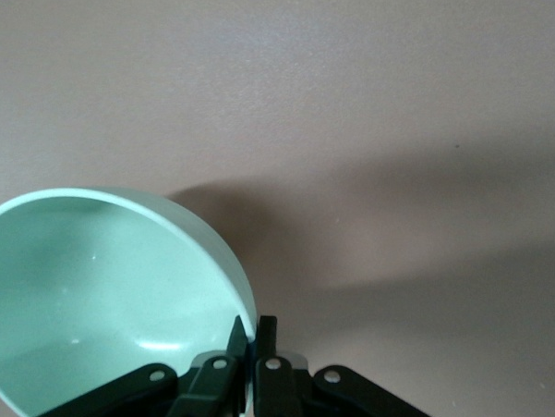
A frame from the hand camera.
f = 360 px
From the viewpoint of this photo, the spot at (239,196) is 208mm away.
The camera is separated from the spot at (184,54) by 197mm.
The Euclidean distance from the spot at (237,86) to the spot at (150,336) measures 145mm.
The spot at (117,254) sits 188mm from the camera.
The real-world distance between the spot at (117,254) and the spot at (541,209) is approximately 214mm.
